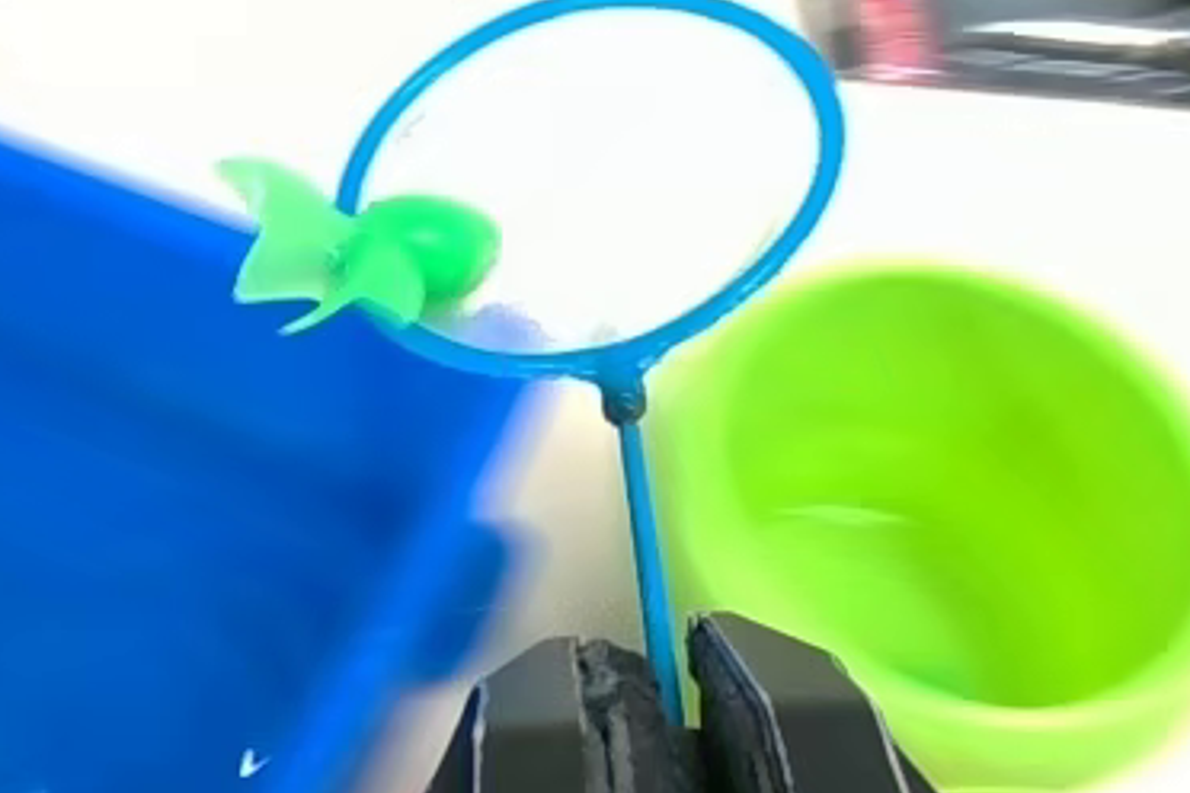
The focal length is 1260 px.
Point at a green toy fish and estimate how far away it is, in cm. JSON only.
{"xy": [407, 257], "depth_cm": 15.9}
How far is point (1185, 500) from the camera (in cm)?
22.6
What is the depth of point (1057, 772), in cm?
20.9
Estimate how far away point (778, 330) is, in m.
0.24
